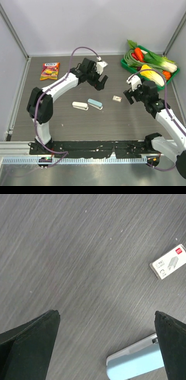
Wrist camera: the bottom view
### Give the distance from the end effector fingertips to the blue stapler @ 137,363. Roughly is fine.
123 millimeters

